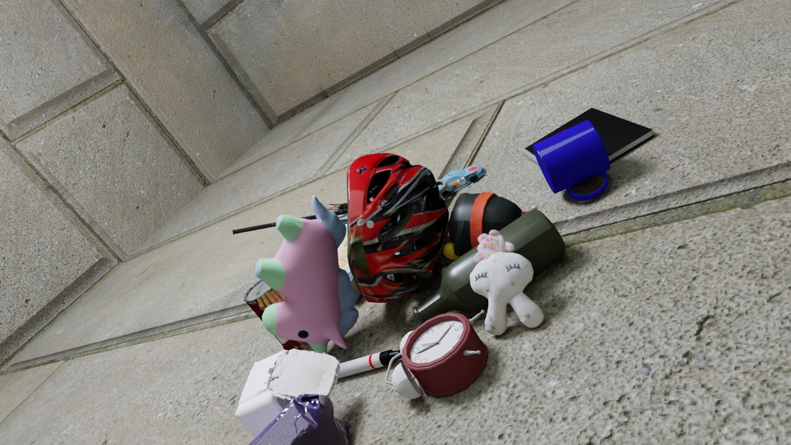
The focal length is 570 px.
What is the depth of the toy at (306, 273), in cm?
84.4
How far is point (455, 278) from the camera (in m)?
0.699
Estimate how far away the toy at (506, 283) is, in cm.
67.3
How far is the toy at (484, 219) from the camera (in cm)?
80.7
